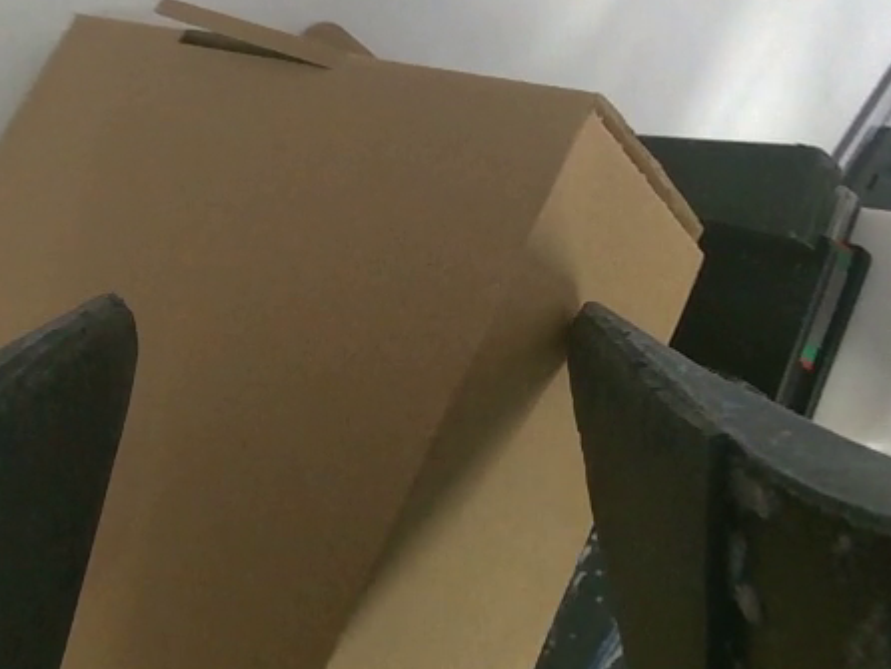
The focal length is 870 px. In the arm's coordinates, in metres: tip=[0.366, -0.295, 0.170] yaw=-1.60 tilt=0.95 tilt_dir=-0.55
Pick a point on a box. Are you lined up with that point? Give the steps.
Box: at (296, 284)
Spot straight below the gripper: (85, 215)
Error right in the image ≈ -0.011 m, after correcting for the viewing angle (in raw pixels, the point is right of the landing spot)
Error up in the image ≈ 0.006 m, after correcting for the viewing angle (in raw pixels, the point is below the landing spot)
Image right, in the arm's axes = (cos(yaw), sin(yaw)) = (cos(-1.60), sin(-1.60)) = (-0.029, -1.000)
Image up, in the arm's axes = (-sin(yaw), cos(yaw)) = (1.000, -0.029)
Move = error right × image right + error up × image up = -0.011 × (-0.029, -1.000) + 0.006 × (1.000, -0.029) = (0.006, 0.011) m
Goal = tip + move = (0.366, -0.295) + (0.006, 0.011) = (0.372, -0.284) m
Length of the move = √(0.006² + 0.011²) = 0.013 m
Lined up (within 0.02 m)? 0.013 < 0.02, so yes
